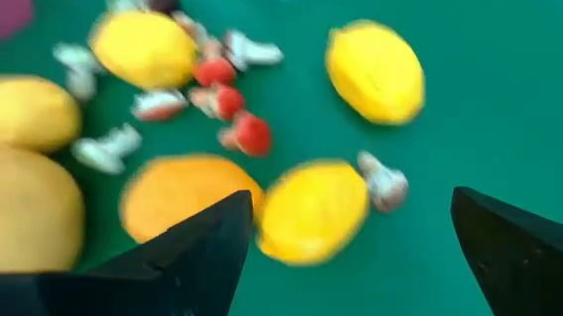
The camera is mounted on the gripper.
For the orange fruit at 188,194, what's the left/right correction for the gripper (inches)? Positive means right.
-3.4
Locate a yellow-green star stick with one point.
no yellow-green star stick visible
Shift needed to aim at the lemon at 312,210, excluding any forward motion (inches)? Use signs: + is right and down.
-0.5, 1.6
